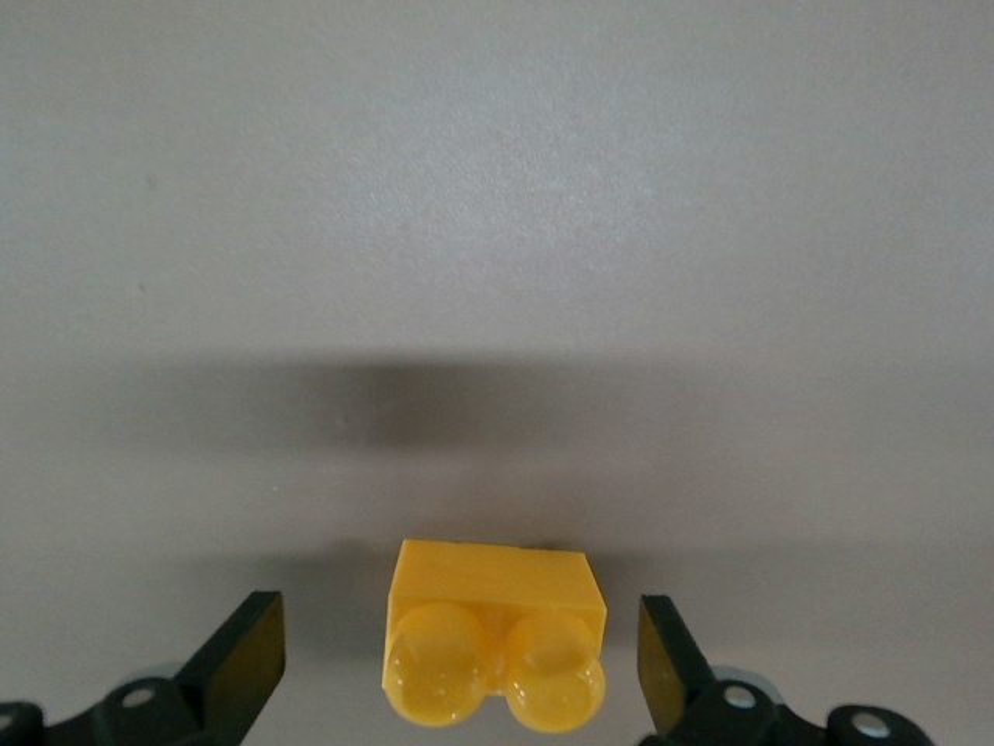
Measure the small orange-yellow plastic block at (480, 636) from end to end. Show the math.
Real size: about 5.9 cm
Edge pixels: (387, 630), (599, 644)
Apparent size = sqrt((599 - 387)^2 + (644 - 630)^2) = 212 px
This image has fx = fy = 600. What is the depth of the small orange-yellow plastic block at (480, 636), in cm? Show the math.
Depth = focal length * real size / apparent size = 600 * 5.9 / 212 = 16.7 cm
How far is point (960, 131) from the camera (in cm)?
19.2
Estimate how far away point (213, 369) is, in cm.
18.9
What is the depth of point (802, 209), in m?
0.192
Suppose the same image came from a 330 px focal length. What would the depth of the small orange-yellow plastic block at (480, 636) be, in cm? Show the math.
Depth = focal length * real size / apparent size = 330 * 5.9 / 212 = 9.2 cm
